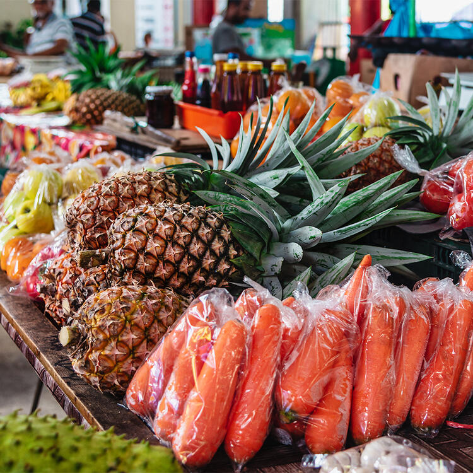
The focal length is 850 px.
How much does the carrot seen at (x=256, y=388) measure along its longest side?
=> 21.7 cm
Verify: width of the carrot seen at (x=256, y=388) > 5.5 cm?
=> Nope
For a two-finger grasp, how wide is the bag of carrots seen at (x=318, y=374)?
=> 9.6 cm
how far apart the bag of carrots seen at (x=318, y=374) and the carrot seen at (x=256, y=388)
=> 8.6 cm
